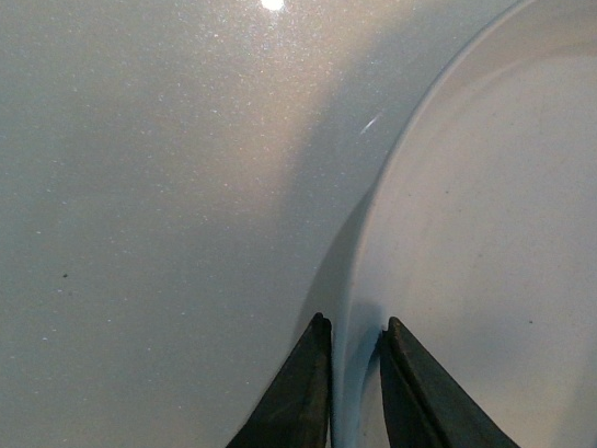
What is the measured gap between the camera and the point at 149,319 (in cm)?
10.0

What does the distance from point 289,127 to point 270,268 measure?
3.5 centimetres

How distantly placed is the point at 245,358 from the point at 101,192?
51mm

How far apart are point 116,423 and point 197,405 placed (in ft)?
0.059

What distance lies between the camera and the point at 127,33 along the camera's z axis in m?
0.103

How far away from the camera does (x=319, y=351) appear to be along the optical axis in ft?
0.274

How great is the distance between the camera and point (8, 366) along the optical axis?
95 millimetres

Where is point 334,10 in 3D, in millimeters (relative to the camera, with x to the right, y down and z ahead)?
(9, -54, 112)

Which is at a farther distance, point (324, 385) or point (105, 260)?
point (105, 260)

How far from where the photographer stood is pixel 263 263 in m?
0.104

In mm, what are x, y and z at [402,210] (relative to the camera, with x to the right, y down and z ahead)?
(25, -3, 103)

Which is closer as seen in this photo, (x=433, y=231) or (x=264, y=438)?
(x=264, y=438)

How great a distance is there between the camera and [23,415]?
0.309 ft

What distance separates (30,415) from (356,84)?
0.107 m

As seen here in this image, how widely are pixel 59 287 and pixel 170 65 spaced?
5.7 centimetres

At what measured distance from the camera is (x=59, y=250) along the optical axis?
0.322 feet

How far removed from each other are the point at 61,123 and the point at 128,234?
0.094 ft

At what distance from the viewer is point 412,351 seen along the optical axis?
8.3 centimetres

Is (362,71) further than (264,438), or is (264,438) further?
(362,71)

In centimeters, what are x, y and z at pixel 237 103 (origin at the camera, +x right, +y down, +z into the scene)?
(-1.5, -2.9, 10.6)

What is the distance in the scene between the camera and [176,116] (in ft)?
0.340
